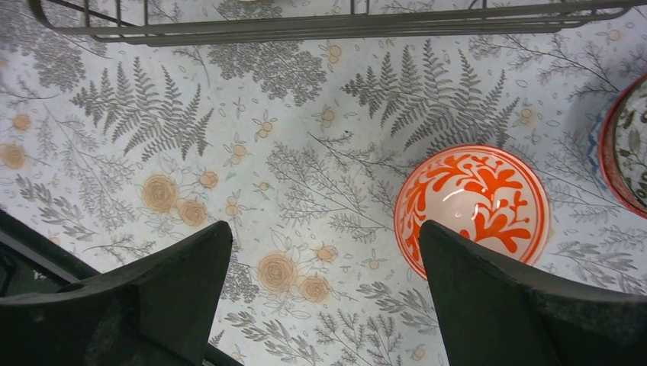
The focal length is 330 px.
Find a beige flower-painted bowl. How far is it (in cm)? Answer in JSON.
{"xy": [472, 190], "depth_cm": 28.9}
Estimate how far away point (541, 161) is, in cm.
29.6
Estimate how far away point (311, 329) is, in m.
0.34
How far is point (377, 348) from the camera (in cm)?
32.9
